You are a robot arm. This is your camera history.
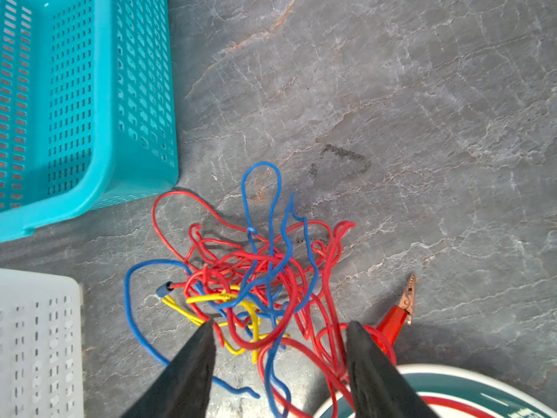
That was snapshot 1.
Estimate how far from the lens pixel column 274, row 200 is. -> I'd say 20.6 cm.
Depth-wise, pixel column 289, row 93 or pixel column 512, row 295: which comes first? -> That would be pixel column 512, row 295.
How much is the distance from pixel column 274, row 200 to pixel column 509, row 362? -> roughly 19.1 cm
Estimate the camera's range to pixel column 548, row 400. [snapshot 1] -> Estimated at 15.0 cm.
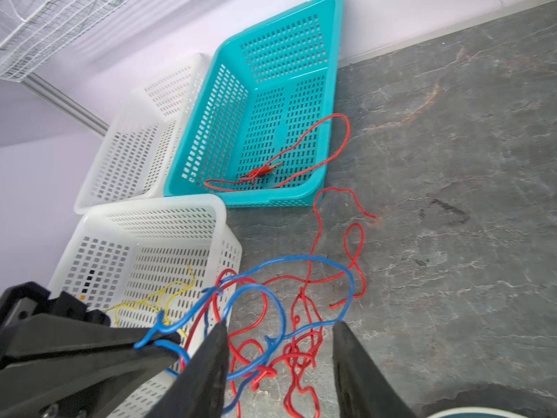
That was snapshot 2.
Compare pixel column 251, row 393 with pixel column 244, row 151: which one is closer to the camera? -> Looks like pixel column 251, row 393.
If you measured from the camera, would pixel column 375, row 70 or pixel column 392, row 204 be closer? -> Pixel column 392, row 204.
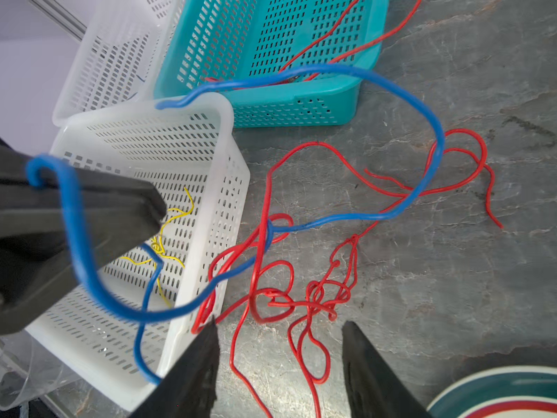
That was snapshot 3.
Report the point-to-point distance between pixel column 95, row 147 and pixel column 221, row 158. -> That's roughly 32.0 cm.
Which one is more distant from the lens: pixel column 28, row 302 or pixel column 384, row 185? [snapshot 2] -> Farther: pixel column 384, row 185
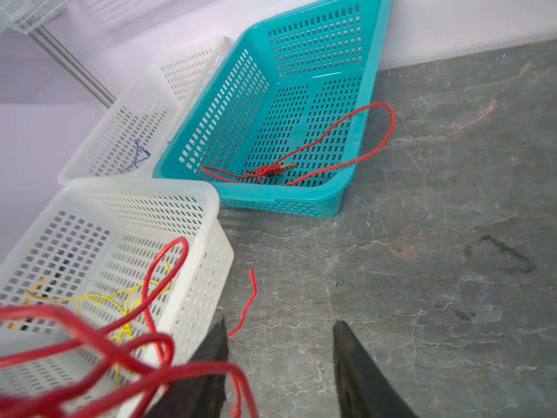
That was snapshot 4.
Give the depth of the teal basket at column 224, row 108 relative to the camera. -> Somewhere near 39.3 cm.
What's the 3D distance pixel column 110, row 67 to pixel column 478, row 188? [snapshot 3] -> Somewhere around 64.5 cm.
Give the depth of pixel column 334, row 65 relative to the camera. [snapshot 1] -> Looks like 20.6 cm.
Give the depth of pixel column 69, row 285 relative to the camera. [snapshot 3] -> About 9.2 cm from the camera.
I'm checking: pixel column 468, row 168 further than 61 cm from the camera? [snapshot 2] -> no
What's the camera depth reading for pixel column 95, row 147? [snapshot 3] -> About 39.1 cm.
